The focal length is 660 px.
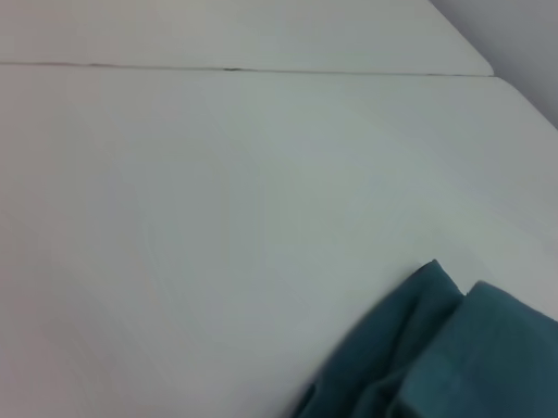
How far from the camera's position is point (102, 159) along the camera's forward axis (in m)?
0.33

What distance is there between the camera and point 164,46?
0.44m

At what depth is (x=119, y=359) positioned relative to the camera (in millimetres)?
258

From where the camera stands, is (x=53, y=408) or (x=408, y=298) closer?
(x=53, y=408)

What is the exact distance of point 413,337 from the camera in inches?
13.94

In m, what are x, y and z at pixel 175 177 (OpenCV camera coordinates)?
(-0.055, -0.017, 0.354)

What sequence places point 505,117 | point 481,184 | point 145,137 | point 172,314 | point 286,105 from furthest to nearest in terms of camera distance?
point 505,117 > point 481,184 > point 286,105 > point 145,137 > point 172,314

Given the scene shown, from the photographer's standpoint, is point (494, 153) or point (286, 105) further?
point (494, 153)

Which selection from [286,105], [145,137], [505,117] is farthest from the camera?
[505,117]

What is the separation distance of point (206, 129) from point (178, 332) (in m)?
0.15

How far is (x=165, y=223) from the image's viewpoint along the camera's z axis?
325 mm

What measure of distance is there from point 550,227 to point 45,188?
444 mm

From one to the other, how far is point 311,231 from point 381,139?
0.16m

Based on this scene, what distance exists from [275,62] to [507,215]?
0.743 ft

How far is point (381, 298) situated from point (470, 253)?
12.2 centimetres

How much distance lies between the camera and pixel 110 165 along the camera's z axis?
33.2 cm

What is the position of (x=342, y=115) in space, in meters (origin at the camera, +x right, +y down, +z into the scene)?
(0.048, -0.072, 0.511)

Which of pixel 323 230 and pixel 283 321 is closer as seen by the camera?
pixel 283 321

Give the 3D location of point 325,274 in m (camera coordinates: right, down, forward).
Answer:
(0.026, 0.036, 0.367)

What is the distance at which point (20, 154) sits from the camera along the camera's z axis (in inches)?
12.01

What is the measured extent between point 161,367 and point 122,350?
0.02 m

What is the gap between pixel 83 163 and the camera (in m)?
0.32

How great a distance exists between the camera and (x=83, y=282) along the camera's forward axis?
0.28 meters
